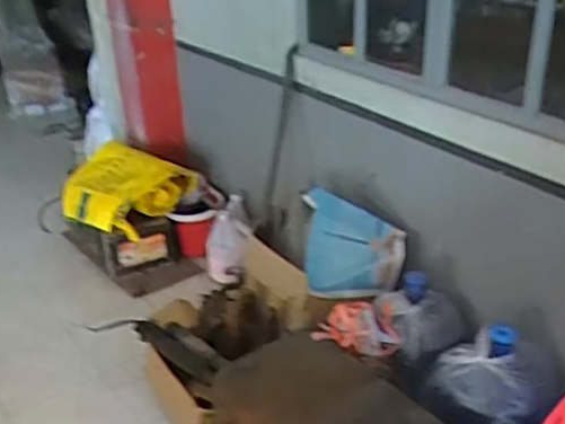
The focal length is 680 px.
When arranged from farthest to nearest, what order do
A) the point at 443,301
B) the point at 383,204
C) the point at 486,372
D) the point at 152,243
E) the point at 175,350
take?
the point at 152,243 → the point at 383,204 → the point at 175,350 → the point at 443,301 → the point at 486,372

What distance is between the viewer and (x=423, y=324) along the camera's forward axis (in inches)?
67.96

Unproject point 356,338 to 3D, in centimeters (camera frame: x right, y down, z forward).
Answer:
(18.3, 31.2, 166.5)

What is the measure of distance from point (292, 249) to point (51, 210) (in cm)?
123.1

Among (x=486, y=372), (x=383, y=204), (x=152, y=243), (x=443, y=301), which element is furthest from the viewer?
(x=152, y=243)

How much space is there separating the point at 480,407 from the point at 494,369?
0.305 feet

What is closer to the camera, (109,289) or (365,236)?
(365,236)

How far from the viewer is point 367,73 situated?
182.2 cm

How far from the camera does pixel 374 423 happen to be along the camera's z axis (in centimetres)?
143.6

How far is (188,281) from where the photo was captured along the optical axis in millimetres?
2459

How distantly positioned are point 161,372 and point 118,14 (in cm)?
127.2

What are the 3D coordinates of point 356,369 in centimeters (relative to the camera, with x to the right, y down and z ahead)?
(17.7, 37.5, 161.3)

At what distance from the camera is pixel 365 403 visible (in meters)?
1.485

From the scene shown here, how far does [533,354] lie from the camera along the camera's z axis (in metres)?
1.526

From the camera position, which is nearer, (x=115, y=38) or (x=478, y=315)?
(x=478, y=315)

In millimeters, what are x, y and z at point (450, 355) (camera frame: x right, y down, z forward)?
(406, 347, 1633)

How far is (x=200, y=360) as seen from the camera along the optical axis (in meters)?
1.945

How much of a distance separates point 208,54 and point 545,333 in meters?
1.519

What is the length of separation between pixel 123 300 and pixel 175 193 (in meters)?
0.436

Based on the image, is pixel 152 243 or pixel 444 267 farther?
pixel 152 243

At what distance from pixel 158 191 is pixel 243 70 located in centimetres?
54.1

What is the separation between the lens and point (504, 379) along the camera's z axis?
1.527 meters

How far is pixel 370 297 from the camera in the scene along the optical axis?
1.851 meters
